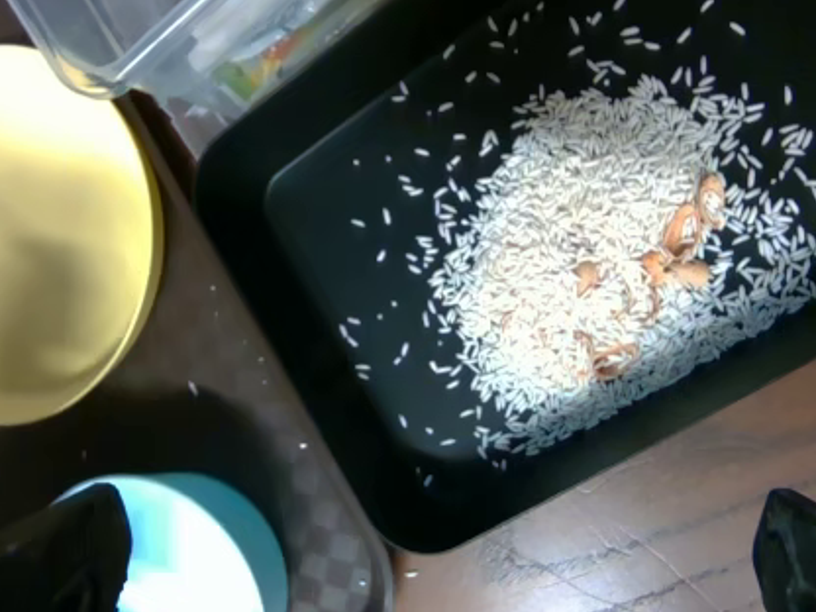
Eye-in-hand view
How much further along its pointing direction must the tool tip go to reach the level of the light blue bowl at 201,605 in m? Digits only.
0.144
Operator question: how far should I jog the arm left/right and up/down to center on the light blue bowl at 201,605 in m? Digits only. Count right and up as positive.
[-0.112, -0.182]
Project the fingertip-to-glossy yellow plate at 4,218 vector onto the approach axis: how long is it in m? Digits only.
0.244
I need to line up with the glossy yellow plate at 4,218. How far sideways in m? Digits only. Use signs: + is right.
-0.224
